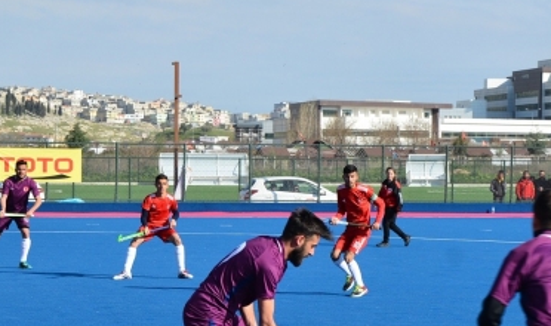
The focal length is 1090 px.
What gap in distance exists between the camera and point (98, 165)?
2096 inches

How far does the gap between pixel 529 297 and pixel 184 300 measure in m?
11.2

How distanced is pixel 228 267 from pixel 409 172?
43.1 meters

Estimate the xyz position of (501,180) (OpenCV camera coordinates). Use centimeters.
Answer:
(918, 69, 4428)

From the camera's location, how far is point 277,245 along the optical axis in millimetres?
7166

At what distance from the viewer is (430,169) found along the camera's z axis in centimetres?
5039

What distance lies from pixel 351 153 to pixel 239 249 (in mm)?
53408

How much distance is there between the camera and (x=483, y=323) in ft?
17.1

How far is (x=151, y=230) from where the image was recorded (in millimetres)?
18635

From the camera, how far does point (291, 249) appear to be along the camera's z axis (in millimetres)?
7083

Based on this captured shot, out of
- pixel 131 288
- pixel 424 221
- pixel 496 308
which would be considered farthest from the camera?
pixel 424 221

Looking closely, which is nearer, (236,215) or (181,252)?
(181,252)

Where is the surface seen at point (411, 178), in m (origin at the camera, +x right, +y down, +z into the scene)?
(6.14, 0.71, 49.36)

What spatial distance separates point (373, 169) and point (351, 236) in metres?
39.1

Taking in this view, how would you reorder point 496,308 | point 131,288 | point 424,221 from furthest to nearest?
point 424,221 > point 131,288 > point 496,308

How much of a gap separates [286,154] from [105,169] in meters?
8.91

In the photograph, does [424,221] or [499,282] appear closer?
[499,282]

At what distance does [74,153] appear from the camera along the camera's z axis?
39552 mm

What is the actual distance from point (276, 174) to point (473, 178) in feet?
36.2

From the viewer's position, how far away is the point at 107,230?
31573 millimetres

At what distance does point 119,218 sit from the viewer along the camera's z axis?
3712cm

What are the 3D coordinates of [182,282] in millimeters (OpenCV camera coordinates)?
(-1570, 2024, 18519)

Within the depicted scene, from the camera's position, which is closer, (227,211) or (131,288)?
(131,288)
